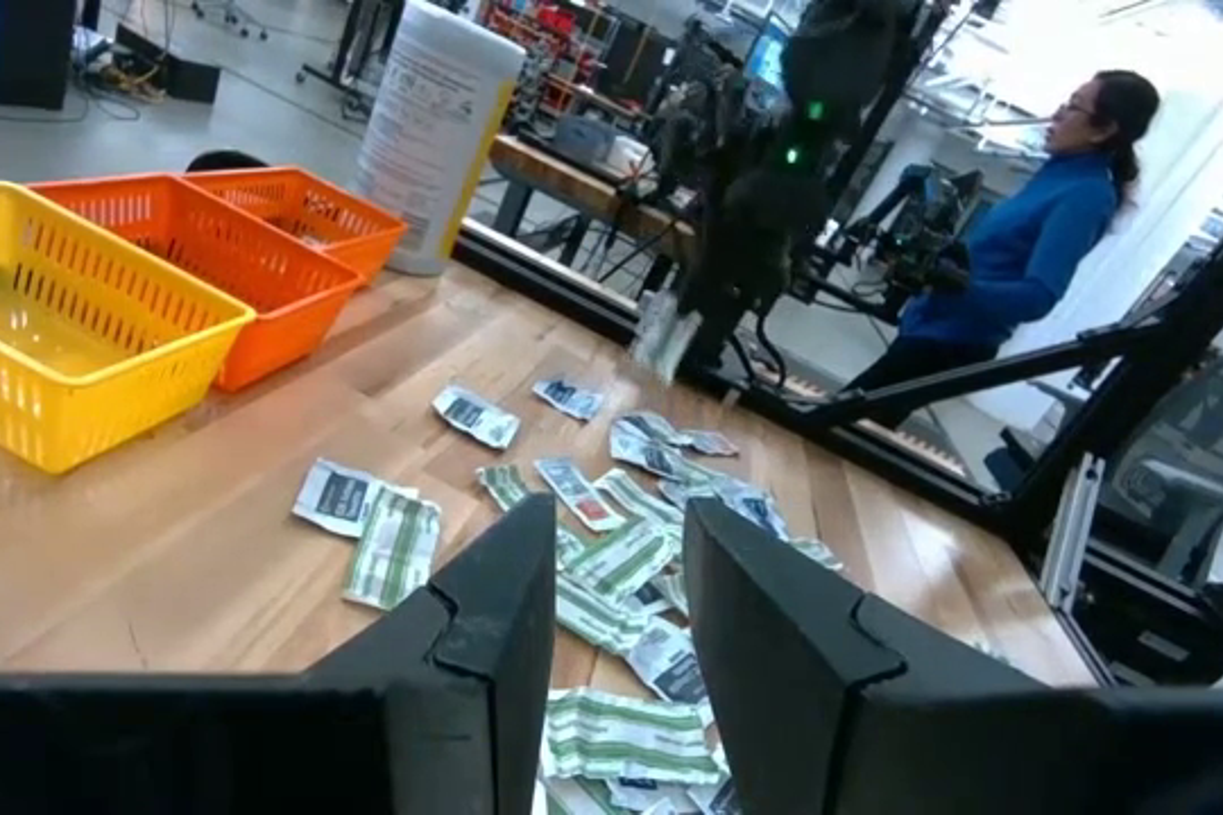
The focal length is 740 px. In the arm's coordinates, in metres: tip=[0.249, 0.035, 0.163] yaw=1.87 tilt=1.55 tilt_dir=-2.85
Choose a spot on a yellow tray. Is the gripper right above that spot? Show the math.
Yellow tray: pixel (107, 331)
Spot straight below the gripper: below the picture
Gap right in the picture ≈ -0.209 m
Gap up in the picture ≈ 0.273 m
Picture right, in the arm's axes = (cos(yaw), sin(yaw)) = (cos(1.87), sin(1.87)) = (-0.295, 0.956)
Picture up, in the arm's axes = (-sin(yaw), cos(yaw)) = (-0.956, -0.295)
Move = gap right × picture right + gap up × picture up = -0.209 × (-0.295, 0.956) + 0.273 × (-0.956, -0.295) = (-0.199, -0.280) m
Goal = tip + move = (0.249, 0.035) + (-0.199, -0.280) = (0.050, -0.245) m
Length of the move = √((-0.199)² + (-0.280)²) = 0.344 m
Lined up (within 0.02 m)? 0.344 ≥ 0.02, so no
